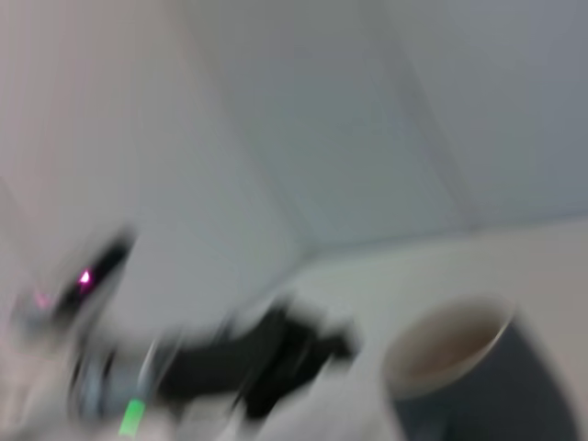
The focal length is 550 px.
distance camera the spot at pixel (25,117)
~77.5 cm
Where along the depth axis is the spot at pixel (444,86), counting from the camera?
~62.9 cm
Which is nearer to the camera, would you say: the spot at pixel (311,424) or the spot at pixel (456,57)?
the spot at pixel (311,424)
